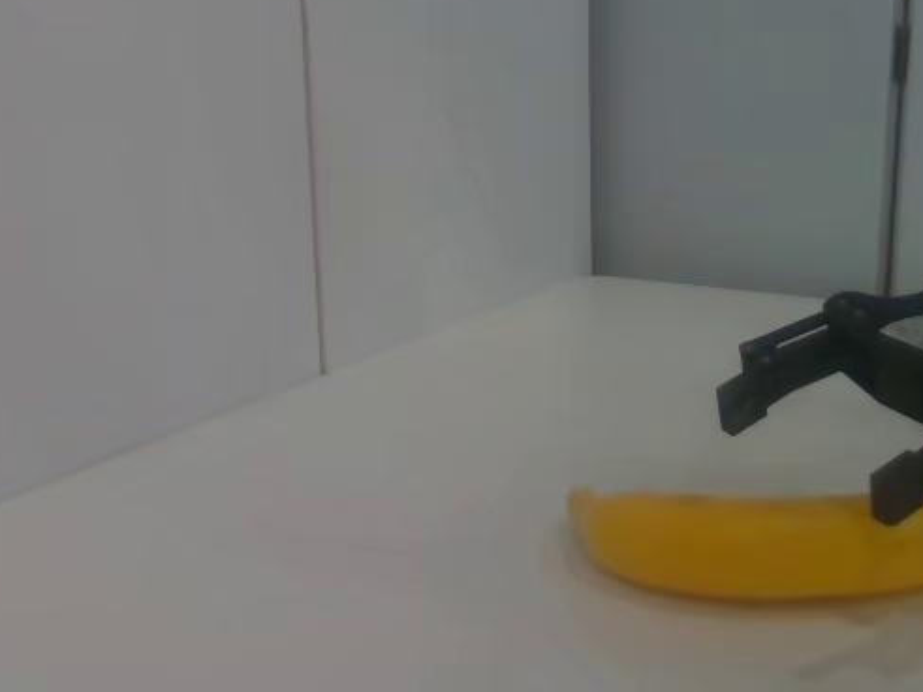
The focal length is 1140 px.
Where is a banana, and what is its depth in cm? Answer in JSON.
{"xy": [719, 548], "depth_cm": 44.4}
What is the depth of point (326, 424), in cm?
66.4
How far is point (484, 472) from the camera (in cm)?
58.2
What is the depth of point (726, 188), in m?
0.982
